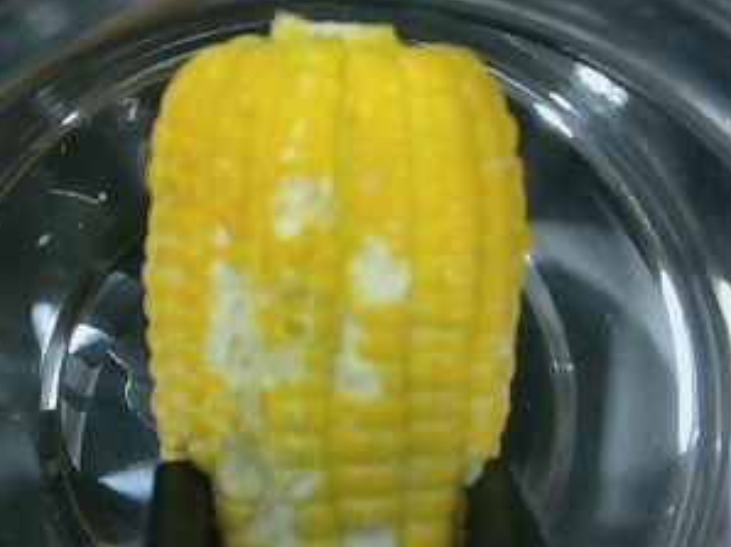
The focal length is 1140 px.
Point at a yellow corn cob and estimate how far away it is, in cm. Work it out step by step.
Pixel: (337, 190)
Edges: (154, 356), (511, 372)
Size in the image = √((511 − 154)² + (372 − 356)²) = 357 px
True size ≈ 5.2 cm
Distance = focal length × true size / size in the image = 1140 × 5.2 / 357 = 16.6 cm
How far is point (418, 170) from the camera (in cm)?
16.0
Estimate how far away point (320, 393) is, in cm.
15.8
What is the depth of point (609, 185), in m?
0.252
